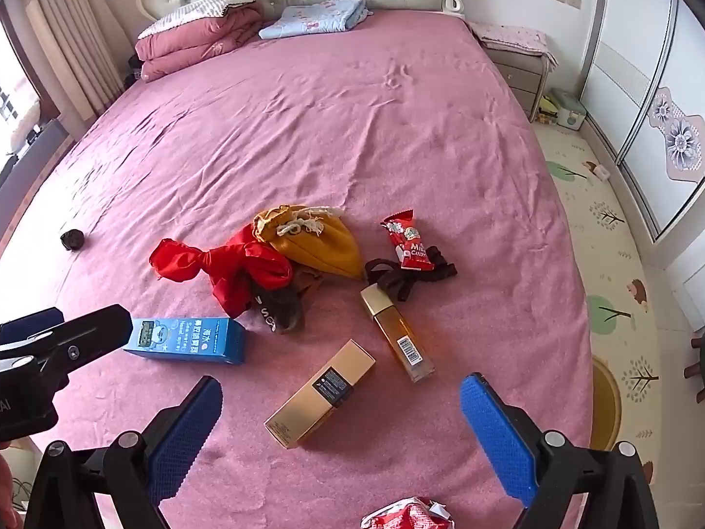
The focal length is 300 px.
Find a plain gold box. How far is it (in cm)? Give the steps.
Position in the image: (319, 395)
Edge pixels: (307, 381), (335, 409)
Apparent span = √((335 − 307)² + (409 − 381)²) = 40 px
Real span ≈ 3.8 cm
Distance = focal length × real span / apparent span = 300 × 3.8 / 40 = 28.5 cm
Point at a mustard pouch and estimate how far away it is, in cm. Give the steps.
Position in the image: (319, 246)
Edge pixels: (252, 224), (358, 247)
Apparent span = √((358 − 252)² + (247 − 224)²) = 108 px
Real span ≈ 12.9 cm
Distance = focal length × real span / apparent span = 300 × 12.9 / 108 = 35.8 cm
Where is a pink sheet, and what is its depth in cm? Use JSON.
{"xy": [343, 127], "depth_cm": 52.2}
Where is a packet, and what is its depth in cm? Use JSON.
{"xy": [404, 241], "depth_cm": 35.5}
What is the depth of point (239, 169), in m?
0.511
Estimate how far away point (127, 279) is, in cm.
42.9
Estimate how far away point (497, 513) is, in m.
0.220
